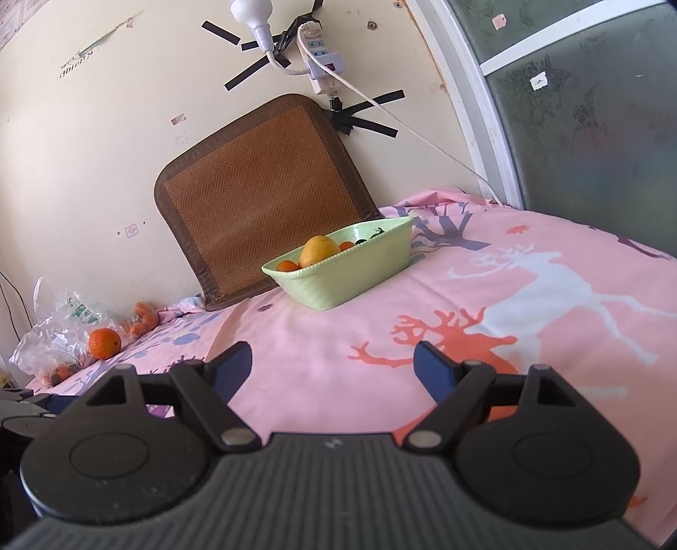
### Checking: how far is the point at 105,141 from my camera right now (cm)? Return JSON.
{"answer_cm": 54.2}

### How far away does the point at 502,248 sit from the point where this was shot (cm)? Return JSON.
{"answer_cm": 30.9}

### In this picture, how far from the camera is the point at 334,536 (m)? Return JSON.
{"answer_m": 0.033}

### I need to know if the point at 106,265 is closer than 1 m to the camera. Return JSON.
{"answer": true}

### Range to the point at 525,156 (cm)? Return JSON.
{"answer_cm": 45.8}

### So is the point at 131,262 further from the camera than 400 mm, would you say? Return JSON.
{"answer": true}

